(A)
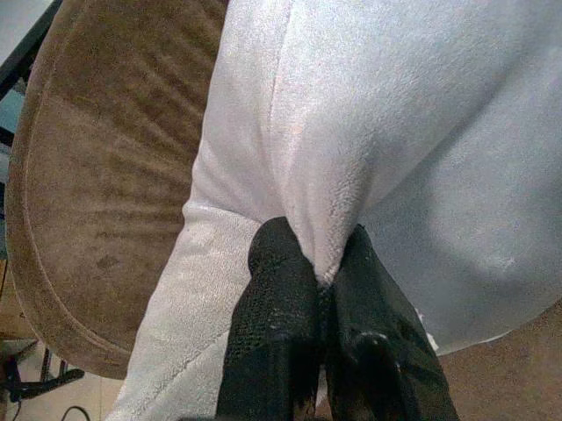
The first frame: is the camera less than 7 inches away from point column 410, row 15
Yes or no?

Yes.

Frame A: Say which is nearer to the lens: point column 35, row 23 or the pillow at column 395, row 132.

The pillow at column 395, row 132.

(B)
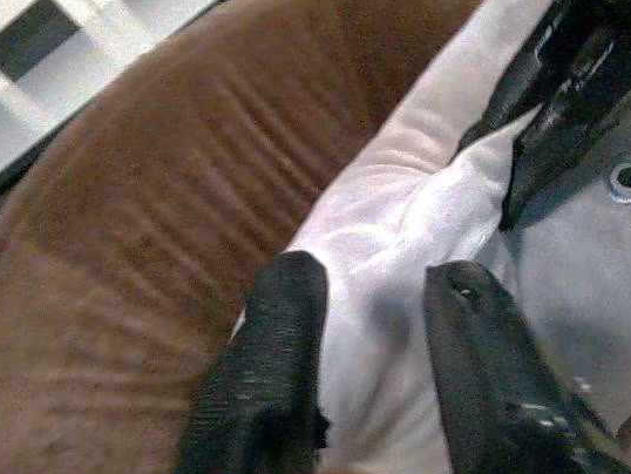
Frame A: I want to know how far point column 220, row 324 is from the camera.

4.2 inches.

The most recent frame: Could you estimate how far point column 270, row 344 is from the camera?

2.6 inches.

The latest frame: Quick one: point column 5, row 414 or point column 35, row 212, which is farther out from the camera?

Point column 35, row 212.

